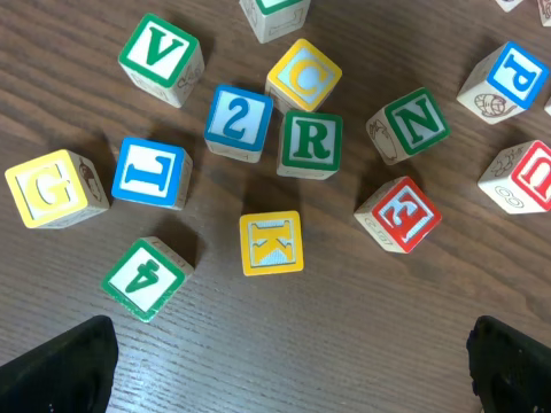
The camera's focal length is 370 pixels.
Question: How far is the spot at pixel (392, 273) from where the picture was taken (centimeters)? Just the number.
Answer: 22.0

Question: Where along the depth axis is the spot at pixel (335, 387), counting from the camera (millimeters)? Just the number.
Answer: 213

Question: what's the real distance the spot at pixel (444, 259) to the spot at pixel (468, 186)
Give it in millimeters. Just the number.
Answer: 49

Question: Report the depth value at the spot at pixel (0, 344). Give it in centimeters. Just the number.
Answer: 20.1

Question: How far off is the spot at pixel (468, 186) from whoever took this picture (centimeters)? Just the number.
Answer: 22.7

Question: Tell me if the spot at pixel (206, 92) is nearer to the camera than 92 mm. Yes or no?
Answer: No

